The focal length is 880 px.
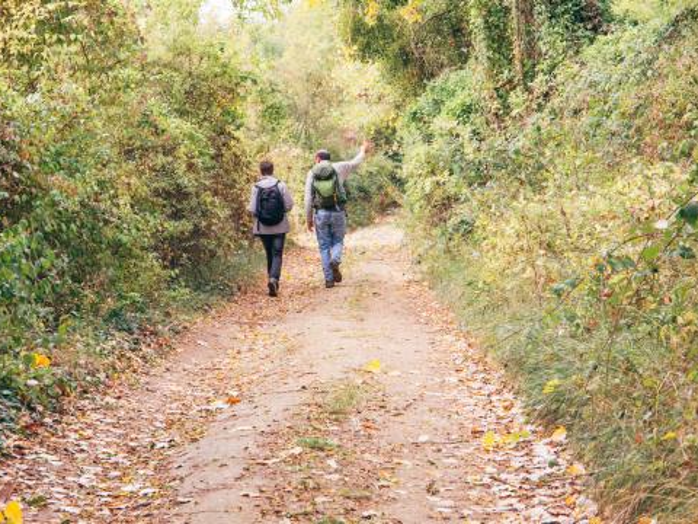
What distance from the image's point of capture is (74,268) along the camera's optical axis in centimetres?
942

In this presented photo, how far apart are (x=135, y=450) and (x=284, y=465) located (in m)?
1.62

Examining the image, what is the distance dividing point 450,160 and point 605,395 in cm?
843

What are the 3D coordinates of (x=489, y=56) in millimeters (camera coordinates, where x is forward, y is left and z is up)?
(17453, -2756, 4049)

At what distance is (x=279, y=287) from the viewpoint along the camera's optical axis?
15.4 meters

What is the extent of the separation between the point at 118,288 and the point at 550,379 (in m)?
5.49

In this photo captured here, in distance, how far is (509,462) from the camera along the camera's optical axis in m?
6.32

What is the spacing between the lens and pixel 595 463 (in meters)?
5.57

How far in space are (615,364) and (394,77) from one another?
18422 millimetres

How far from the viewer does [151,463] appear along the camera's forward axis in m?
6.55

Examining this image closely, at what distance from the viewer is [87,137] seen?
9461 mm

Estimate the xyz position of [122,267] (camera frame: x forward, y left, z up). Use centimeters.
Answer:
(1013, 263, -6)

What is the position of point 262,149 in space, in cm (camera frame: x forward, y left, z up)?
(1799, 178, 231)

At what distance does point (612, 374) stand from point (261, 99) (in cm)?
1195

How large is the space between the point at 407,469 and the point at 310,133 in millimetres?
27542

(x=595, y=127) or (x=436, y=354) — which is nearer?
(x=436, y=354)

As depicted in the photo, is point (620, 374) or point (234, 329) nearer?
point (620, 374)

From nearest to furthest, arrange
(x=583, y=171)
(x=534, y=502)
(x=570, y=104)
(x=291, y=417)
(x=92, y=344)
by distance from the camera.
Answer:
(x=534, y=502) < (x=291, y=417) < (x=92, y=344) < (x=583, y=171) < (x=570, y=104)

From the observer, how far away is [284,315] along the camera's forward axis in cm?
1270

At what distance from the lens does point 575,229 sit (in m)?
8.51

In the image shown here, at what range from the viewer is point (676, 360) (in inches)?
219

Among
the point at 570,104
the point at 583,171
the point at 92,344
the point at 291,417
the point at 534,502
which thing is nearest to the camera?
the point at 534,502

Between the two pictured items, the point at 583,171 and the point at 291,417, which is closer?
the point at 291,417
